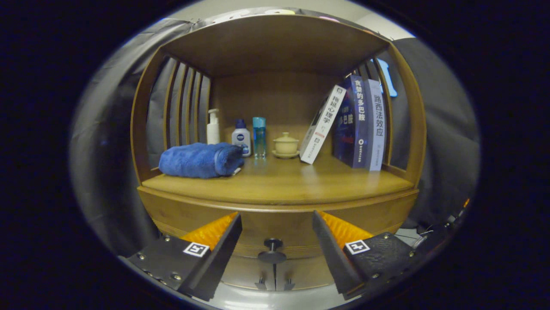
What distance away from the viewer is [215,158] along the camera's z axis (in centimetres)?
22.9

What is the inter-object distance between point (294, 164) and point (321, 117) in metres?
0.152

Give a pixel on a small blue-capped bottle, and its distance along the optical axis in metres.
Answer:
[241,137], 0.429 metres

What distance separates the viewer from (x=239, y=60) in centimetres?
32.5

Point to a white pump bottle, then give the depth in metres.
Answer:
(213, 127), 0.412 metres

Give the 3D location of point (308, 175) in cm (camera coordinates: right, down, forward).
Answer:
(6.0, 3.2, 27.1)

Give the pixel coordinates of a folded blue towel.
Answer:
(200, 159)

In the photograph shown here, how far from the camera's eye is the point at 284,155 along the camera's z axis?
1.334 ft

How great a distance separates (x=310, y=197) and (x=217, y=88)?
55.6 cm

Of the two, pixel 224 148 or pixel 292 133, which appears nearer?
pixel 224 148

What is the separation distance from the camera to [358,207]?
15.6 cm

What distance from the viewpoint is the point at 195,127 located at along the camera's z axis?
385 mm

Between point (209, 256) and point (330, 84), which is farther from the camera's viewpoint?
point (330, 84)

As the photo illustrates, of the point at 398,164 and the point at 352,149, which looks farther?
the point at 398,164

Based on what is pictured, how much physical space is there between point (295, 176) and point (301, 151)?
0.162 m

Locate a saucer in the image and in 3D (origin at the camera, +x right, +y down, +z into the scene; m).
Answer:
[286, 156], at (0.023, -0.016, 0.406)

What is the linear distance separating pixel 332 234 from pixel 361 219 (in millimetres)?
108

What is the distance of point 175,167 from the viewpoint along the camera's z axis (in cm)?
21.9

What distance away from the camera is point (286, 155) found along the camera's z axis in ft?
1.331

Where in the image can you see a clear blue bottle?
[258,137]

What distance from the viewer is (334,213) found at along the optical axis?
6.22 inches

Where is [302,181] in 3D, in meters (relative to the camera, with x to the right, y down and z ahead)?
(0.041, 0.040, 0.238)
